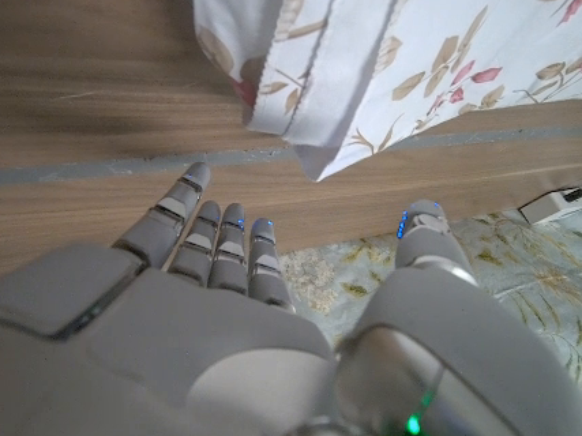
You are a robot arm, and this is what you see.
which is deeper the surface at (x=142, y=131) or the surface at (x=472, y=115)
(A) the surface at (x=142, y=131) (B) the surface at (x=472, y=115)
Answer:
(B) the surface at (x=472, y=115)
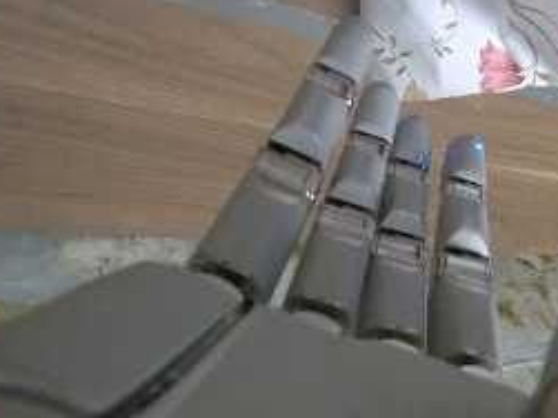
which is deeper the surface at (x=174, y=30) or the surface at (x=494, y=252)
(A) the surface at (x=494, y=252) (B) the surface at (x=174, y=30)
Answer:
(A) the surface at (x=494, y=252)
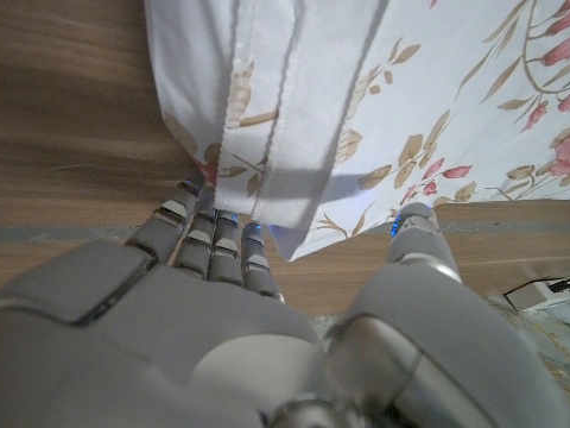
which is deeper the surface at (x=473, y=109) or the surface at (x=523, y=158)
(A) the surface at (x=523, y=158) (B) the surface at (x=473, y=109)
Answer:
(A) the surface at (x=523, y=158)
